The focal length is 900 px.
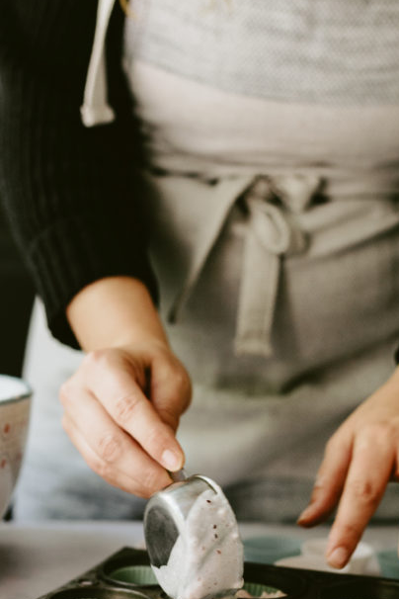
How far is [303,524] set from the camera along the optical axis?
0.79m

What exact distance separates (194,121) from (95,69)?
0.42ft

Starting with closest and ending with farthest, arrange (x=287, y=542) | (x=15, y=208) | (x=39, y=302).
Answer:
(x=287, y=542) < (x=15, y=208) < (x=39, y=302)

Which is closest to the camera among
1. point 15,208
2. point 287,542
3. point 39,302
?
point 287,542

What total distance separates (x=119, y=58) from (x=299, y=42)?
0.22 m

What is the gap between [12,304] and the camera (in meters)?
2.16

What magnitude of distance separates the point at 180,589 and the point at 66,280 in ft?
1.47

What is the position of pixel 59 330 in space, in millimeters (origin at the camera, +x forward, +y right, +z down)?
(1013, -159, 35)

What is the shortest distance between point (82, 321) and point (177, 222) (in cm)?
21

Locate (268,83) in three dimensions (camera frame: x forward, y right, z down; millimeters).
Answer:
(1056, 78, -245)

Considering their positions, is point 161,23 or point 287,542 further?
point 161,23

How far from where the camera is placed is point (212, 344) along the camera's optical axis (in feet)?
3.67

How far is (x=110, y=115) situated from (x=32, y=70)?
4.6 inches

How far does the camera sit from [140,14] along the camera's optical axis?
1.08 meters

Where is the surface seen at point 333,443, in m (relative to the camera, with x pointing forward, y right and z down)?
(0.80, 0.12, 0.13)

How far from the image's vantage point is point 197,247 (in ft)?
3.61

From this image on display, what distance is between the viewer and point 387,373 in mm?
1130

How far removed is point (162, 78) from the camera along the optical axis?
1.07m

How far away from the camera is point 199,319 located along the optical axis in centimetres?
112

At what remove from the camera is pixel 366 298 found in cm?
113

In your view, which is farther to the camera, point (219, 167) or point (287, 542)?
point (219, 167)

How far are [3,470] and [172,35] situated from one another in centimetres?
55
